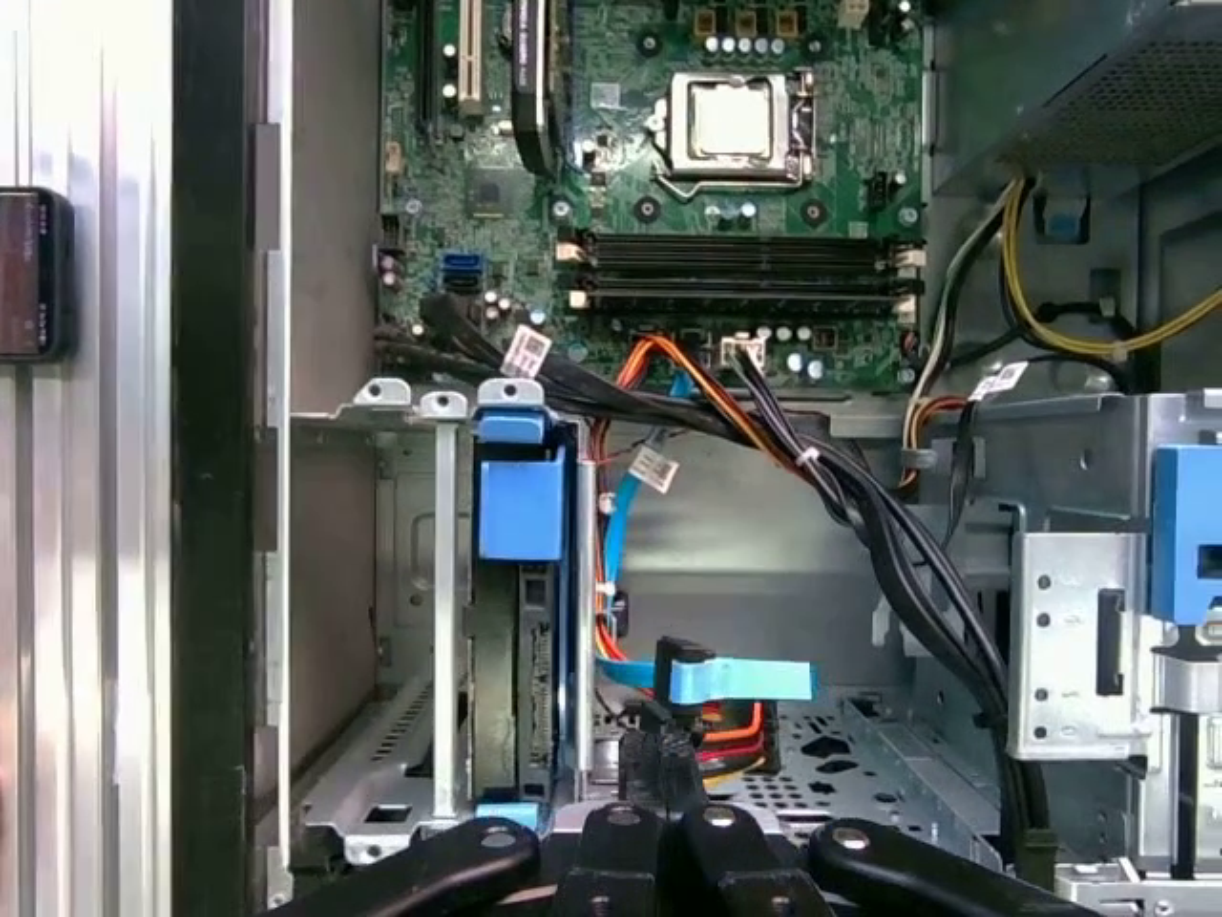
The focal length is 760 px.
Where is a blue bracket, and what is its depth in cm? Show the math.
Location: (1186, 516)
Edges: (1185, 446), (1185, 623)
Span in pixels = 623 - 446 = 177 px
Actual span ~ 4.5 cm
Depth = focal length * actual span / span in pixels = 760 * 4.5 / 177 = 19.3 cm
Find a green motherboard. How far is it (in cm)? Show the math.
Location: (728, 195)
Edges: (382, 198), (921, 198)
Span in pixels = 921 - 382 = 539 px
Actual span ~ 24.2 cm
Depth = focal length * actual span / span in pixels = 760 * 24.2 / 539 = 34.1 cm
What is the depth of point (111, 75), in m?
0.35
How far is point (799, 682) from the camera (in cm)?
17.2
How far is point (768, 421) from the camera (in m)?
0.29
